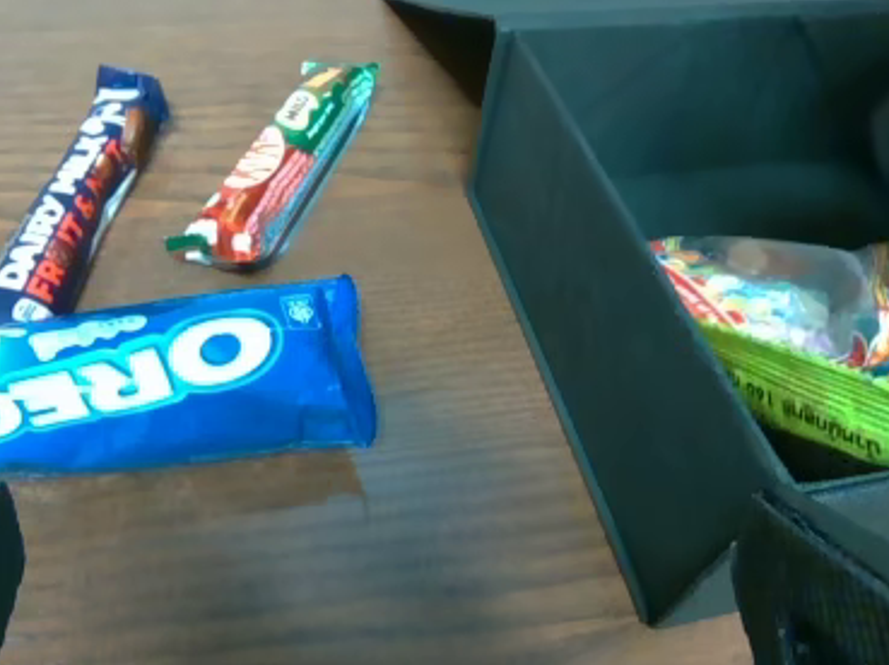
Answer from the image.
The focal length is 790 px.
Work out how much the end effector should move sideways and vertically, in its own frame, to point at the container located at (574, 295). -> To center the container located at (574, 295) on the tool axis, the gripper moves 6.3 centimeters to the right and 4.8 centimeters down.
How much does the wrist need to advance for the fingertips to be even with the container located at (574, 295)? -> Counting only the direction the gripper points, the container located at (574, 295) is ahead of the jaw tips by 14.2 centimeters.
